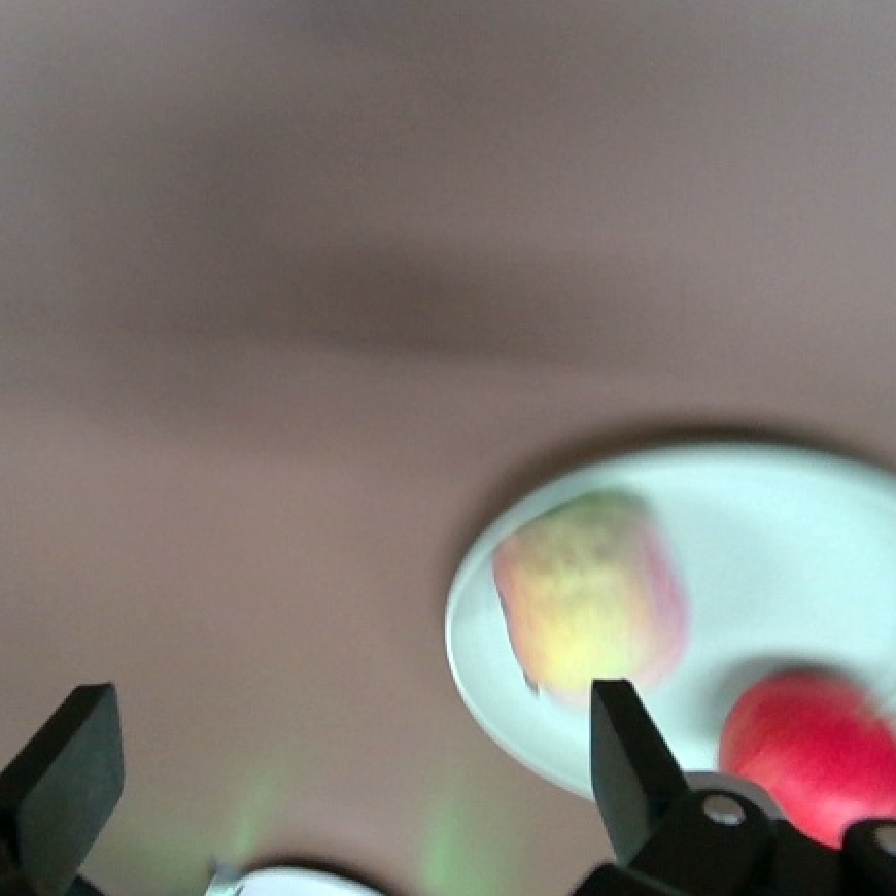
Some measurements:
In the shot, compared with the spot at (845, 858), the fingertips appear higher.
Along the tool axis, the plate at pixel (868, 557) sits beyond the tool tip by 14.9 centimetres.
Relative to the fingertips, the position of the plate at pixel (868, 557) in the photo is higher.
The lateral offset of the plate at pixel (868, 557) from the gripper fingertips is 19.6 centimetres to the right.
